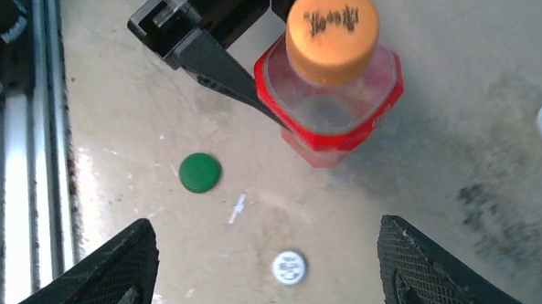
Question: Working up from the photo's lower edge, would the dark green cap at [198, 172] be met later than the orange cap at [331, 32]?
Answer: no

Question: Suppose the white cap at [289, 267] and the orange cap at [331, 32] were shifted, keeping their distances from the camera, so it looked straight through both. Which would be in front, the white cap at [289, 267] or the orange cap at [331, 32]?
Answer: the orange cap

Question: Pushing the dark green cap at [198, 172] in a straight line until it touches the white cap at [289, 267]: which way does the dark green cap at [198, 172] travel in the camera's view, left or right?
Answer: right

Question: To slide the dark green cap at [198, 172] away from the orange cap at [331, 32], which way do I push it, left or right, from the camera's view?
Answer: left

